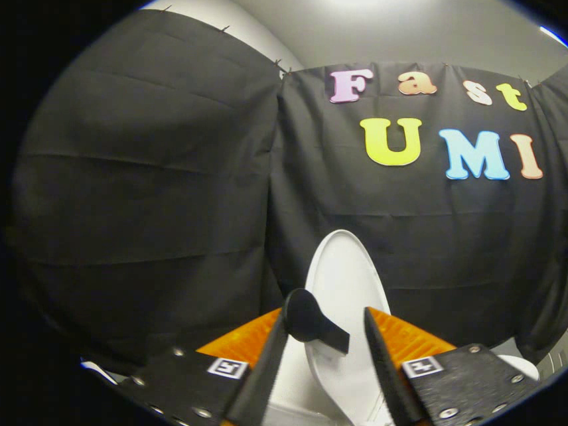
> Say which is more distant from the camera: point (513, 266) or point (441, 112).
Point (441, 112)
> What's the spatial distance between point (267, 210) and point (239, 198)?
17.6 cm
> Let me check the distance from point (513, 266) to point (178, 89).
173.3 cm
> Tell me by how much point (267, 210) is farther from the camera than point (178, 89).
40.0 cm
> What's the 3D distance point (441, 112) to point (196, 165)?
118.2 cm
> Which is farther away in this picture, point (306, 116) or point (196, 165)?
Point (306, 116)
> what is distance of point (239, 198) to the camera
94.9 cm
